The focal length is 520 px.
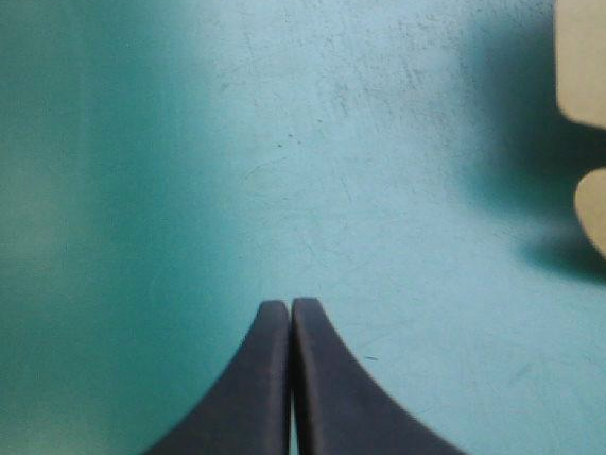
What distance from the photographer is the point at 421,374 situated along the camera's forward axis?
0.36 m

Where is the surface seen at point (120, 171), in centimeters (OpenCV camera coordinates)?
(-14.6, -4.5, 41.4)

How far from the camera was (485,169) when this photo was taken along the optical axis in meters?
0.43

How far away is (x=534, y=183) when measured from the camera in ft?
1.38

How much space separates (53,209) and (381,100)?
0.923ft

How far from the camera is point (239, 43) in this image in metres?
0.47

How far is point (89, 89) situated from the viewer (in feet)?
1.47

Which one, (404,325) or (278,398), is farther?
(404,325)

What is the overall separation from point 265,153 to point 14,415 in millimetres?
251

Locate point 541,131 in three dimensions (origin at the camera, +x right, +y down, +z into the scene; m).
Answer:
(0.198, -0.080, 0.443)

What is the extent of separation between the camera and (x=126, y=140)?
16.77 inches

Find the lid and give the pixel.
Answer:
(595, 67)

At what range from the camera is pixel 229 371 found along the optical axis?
8.8cm

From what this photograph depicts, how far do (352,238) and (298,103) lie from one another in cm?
13.3

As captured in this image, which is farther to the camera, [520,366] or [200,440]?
[520,366]

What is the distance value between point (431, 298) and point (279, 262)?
0.11 meters

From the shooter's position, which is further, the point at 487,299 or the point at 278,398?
the point at 487,299

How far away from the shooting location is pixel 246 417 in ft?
0.24
